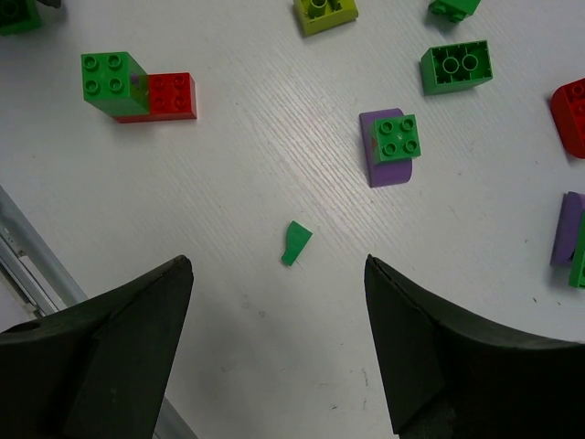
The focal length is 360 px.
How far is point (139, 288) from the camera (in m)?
0.105
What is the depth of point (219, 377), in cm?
29.9
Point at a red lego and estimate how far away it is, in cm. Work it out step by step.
Location: (568, 102)
Endpoints: (567, 85), (567, 151)
Size in pixels = 151 - 85 = 66 px
Physical size ~ 5.4 cm
Depth = focal length * physical size / size in pixels = 360 * 5.4 / 66 = 29.5 cm
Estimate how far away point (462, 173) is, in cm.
30.5
